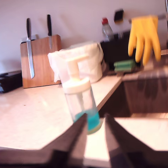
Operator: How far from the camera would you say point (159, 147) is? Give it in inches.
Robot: Roughly 10.2 inches
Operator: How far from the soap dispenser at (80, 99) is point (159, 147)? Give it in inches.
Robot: Roughly 6.5 inches
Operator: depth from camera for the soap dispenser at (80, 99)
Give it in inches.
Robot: Roughly 12.7 inches
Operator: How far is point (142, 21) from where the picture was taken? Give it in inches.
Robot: Roughly 23.6 inches
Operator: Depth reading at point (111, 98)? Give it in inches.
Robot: Roughly 24.5 inches
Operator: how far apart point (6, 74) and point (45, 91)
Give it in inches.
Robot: Roughly 17.8 inches
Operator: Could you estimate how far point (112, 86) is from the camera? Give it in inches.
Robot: Roughly 25.5 inches
